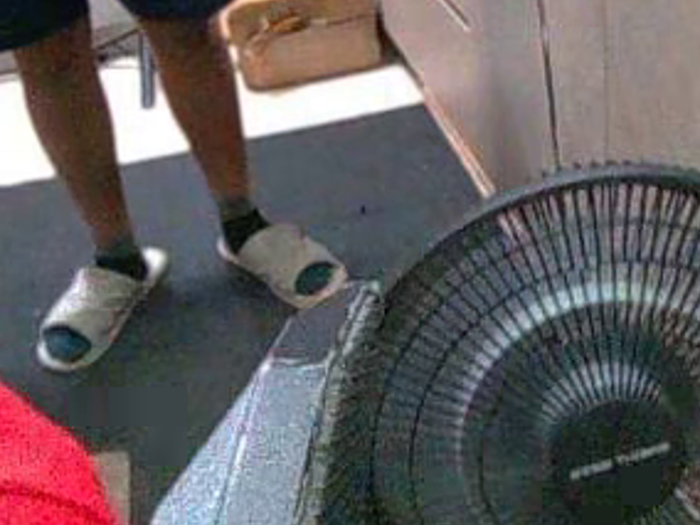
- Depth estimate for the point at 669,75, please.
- It's about 82.0 cm away.
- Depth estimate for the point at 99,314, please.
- It's about 137.9 cm away.
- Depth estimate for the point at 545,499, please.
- It's about 57.7 cm away.
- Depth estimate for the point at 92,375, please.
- It's about 134.3 cm away.
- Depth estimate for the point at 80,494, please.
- It's about 34.3 cm away.
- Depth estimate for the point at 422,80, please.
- It's about 165.4 cm away.
